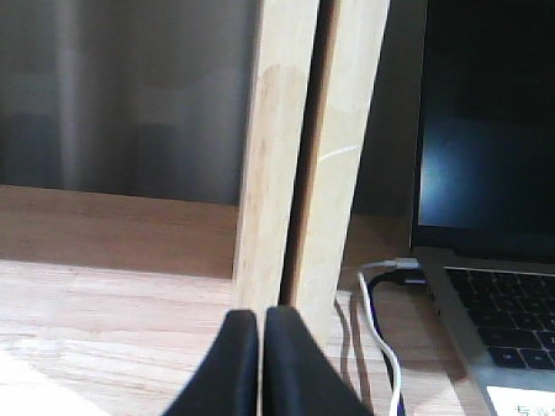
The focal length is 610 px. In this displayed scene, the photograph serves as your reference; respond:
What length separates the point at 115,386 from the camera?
0.339 meters

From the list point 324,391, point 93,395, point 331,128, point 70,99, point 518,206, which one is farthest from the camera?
point 70,99

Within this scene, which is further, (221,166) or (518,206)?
(221,166)

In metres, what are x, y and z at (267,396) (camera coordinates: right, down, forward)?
(-0.002, 0.032, 0.103)

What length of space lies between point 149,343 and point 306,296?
0.149 metres

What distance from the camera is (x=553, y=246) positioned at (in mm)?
497

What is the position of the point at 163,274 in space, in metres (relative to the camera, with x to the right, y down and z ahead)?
(-0.082, 0.048, 0.439)

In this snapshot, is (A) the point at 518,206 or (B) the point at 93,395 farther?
(A) the point at 518,206

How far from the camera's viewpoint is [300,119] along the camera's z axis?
23.5cm

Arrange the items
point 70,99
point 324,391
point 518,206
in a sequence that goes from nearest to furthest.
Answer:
point 324,391, point 518,206, point 70,99

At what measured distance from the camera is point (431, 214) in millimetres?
492

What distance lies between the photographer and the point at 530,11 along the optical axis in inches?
19.45

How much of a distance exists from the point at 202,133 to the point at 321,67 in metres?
0.372

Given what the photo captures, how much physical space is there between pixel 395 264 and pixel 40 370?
0.859 feet

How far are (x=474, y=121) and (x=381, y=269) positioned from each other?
0.143 m

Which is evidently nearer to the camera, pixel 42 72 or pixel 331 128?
pixel 331 128

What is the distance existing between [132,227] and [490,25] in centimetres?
33.3

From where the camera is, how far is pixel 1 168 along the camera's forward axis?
0.577 m

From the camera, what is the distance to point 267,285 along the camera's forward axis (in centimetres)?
26.4

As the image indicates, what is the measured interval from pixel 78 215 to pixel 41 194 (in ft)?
0.205

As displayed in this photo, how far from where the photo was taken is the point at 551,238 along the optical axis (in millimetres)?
497

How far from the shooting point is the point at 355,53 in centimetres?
22.2

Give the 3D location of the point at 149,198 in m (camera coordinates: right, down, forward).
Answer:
(-0.118, -0.009, 0.564)
